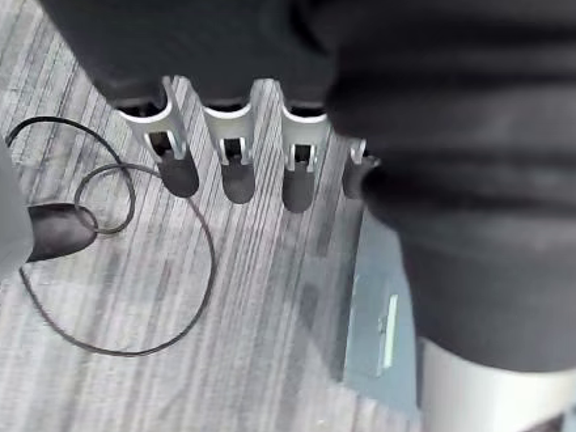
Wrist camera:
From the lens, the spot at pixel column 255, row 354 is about fifty-eight centimetres away.
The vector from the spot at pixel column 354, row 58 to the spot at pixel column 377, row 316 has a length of forty-eight centimetres.
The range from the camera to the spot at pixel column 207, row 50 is eight centimetres.
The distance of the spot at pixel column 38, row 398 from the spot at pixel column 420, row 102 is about sixty centimetres.
